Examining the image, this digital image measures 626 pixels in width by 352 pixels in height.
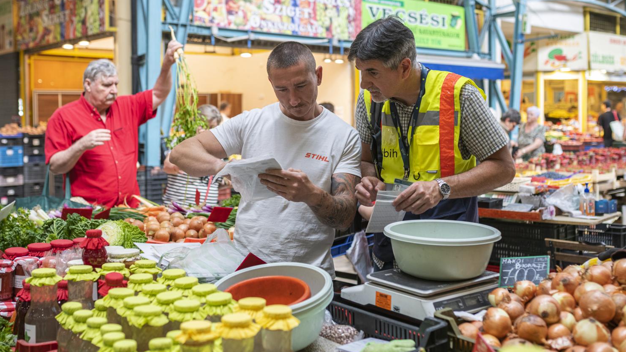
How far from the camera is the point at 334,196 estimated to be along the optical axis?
2430 mm

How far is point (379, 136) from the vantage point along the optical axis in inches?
108

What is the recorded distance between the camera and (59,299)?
172cm

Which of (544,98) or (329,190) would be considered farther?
(544,98)

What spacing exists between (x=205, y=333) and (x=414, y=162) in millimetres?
1541

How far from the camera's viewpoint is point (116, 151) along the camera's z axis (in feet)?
13.9

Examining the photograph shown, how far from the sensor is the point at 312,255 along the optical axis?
2.52 m

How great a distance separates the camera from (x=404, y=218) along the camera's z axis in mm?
2679

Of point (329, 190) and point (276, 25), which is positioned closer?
point (329, 190)

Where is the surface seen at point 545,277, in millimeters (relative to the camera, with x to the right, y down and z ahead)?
(853, 373, 2105)

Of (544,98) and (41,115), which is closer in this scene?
(41,115)

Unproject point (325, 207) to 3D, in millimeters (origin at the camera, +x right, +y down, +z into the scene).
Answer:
(48, 128, 2307)

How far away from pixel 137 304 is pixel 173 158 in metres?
1.23

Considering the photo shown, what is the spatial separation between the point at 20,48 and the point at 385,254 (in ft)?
33.4

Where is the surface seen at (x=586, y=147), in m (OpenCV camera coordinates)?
(5.92, -0.63, 12.36)

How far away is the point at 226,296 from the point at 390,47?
1305mm

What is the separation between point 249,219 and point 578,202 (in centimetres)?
347

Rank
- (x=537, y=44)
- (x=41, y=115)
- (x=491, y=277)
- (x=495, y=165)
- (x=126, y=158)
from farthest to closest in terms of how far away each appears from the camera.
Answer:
(x=537, y=44), (x=41, y=115), (x=126, y=158), (x=495, y=165), (x=491, y=277)

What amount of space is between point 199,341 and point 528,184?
4.79m

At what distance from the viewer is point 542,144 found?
8.98 m

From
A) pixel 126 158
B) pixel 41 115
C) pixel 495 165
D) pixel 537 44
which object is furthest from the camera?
pixel 537 44

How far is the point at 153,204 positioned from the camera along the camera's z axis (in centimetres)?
474

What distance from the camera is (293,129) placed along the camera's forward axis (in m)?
2.52
